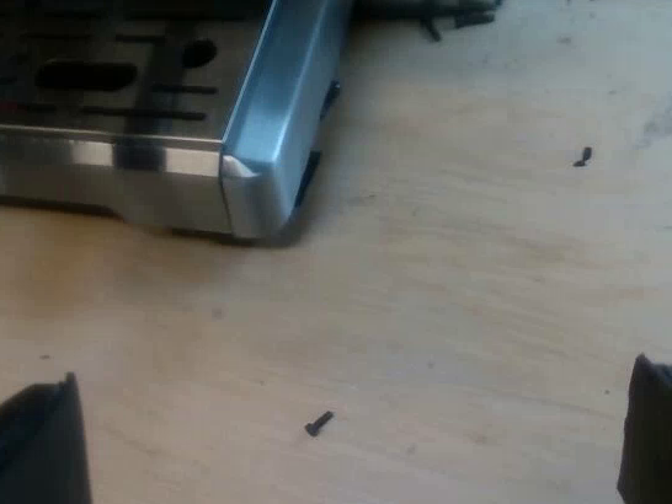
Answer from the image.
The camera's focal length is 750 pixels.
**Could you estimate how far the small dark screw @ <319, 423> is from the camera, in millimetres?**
around 329 mm

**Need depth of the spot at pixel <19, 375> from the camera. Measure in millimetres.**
around 372 mm

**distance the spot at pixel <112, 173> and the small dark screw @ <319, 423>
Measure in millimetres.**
around 156 mm

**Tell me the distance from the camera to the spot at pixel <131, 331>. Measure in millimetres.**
around 374 mm

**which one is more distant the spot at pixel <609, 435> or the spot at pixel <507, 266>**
the spot at pixel <507, 266>

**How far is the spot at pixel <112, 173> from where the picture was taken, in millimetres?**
around 367 mm

